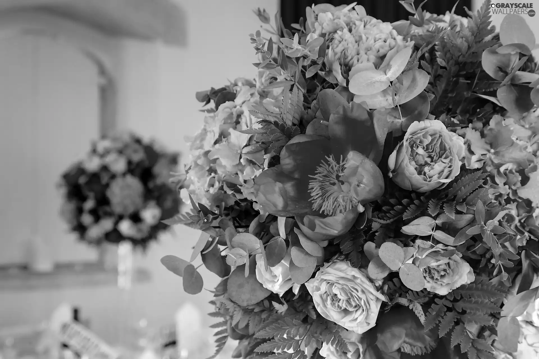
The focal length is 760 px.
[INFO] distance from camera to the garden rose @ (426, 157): 73 cm.
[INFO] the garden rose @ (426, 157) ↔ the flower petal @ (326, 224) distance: 12 cm.
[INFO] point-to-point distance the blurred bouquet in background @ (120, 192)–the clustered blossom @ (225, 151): 196 cm.
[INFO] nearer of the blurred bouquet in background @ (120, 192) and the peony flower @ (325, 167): The peony flower.
